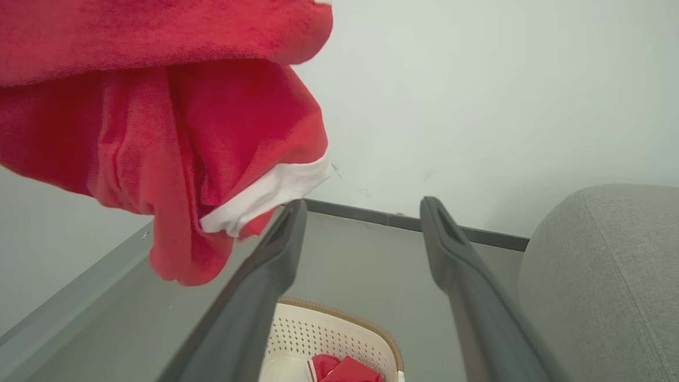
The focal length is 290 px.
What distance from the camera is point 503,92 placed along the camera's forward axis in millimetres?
585

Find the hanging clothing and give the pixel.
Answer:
(167, 123)

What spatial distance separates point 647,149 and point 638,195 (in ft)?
0.860

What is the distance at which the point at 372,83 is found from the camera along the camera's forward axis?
2.238 ft

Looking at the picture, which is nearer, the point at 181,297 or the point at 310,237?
the point at 181,297

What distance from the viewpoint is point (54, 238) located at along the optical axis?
65.2 centimetres

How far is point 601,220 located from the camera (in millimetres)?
351

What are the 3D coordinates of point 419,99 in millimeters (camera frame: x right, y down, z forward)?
(180, -204, 659)

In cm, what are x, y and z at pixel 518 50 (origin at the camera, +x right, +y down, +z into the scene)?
(33.3, -26.1, 54.0)

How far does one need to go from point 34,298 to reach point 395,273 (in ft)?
2.797

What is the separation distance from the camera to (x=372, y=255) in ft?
2.686

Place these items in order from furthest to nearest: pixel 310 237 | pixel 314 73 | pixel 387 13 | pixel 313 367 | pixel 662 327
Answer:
pixel 310 237
pixel 314 73
pixel 387 13
pixel 313 367
pixel 662 327

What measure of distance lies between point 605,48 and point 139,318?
1.135 metres

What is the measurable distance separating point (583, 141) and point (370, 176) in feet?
1.575

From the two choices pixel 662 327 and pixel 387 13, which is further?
pixel 387 13

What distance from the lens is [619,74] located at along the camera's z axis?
491mm

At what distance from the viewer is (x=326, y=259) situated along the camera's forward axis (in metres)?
0.823

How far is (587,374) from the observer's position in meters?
0.253
